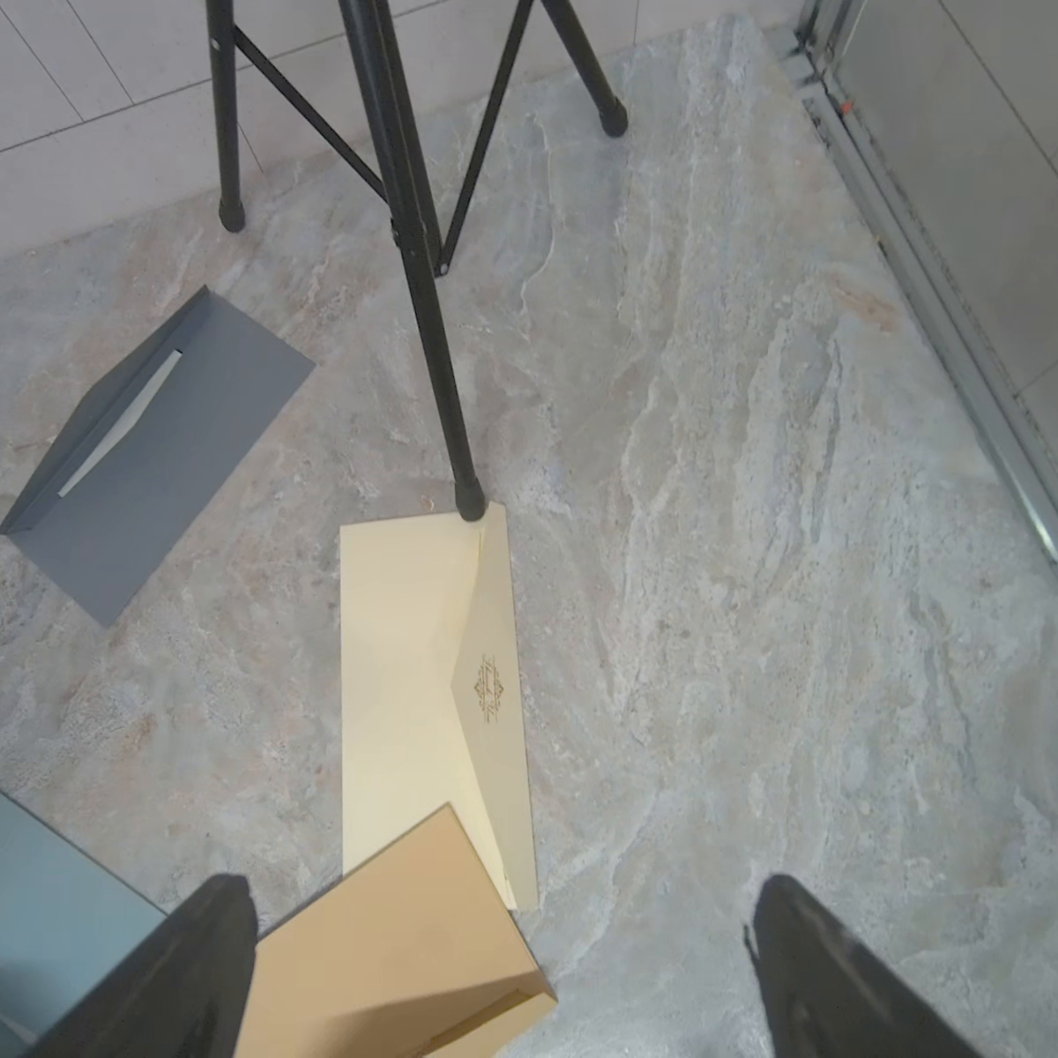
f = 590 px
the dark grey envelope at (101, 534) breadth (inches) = 4.3
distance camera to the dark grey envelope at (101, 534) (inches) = 16.5
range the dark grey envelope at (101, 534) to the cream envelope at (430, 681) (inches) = 10.2
